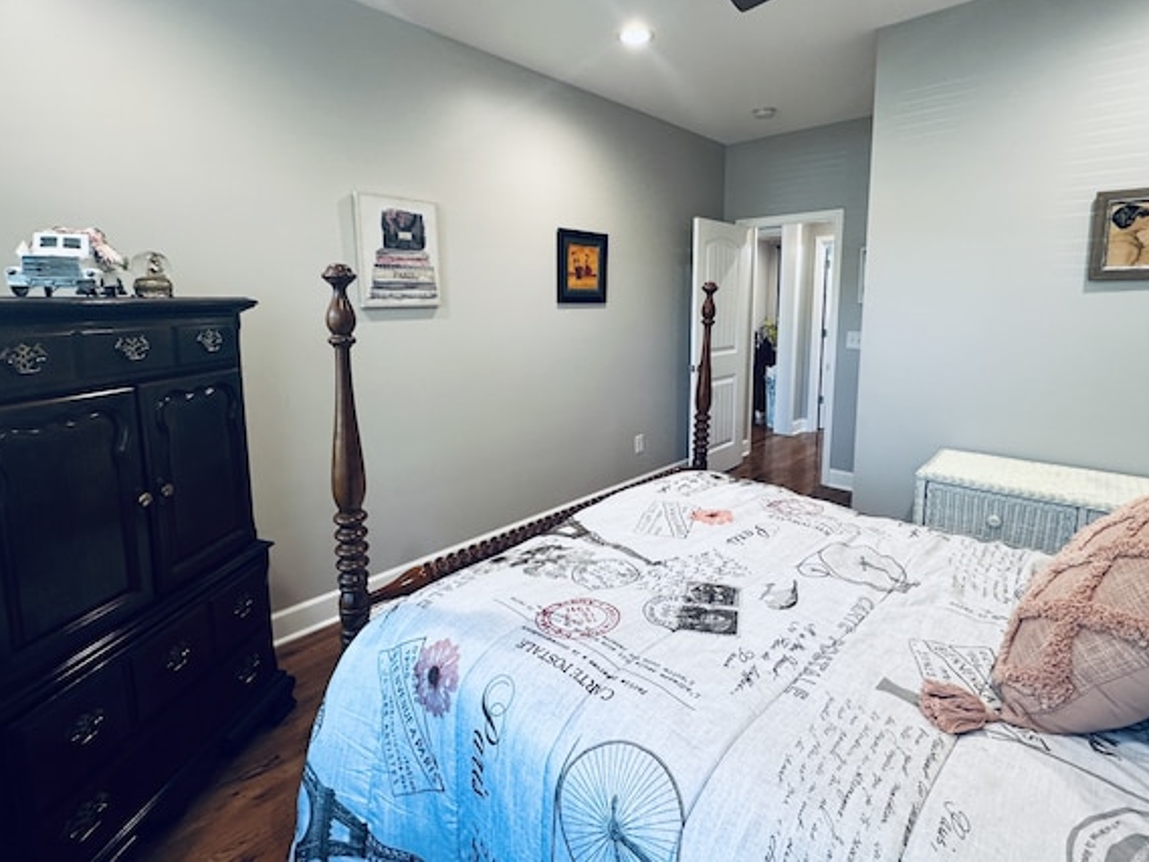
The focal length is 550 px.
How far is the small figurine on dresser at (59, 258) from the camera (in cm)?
137.8
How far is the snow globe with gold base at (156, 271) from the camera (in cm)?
161.5
